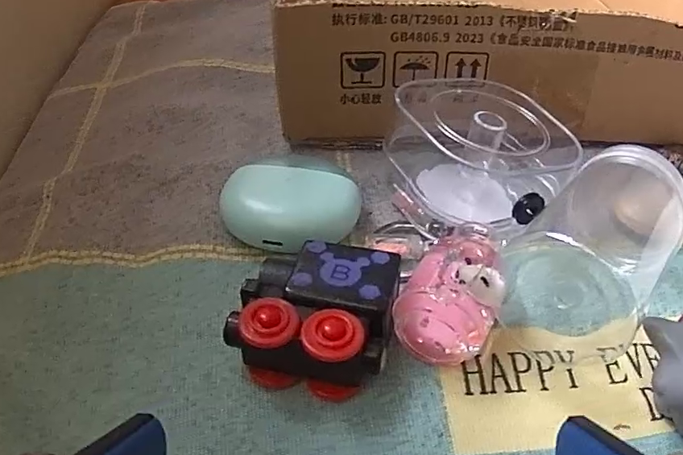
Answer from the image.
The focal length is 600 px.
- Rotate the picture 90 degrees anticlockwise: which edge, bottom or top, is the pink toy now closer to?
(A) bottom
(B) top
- (B) top
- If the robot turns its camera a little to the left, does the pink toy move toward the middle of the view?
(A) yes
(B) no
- (B) no
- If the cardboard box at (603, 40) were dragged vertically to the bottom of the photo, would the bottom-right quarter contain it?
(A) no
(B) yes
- (B) yes
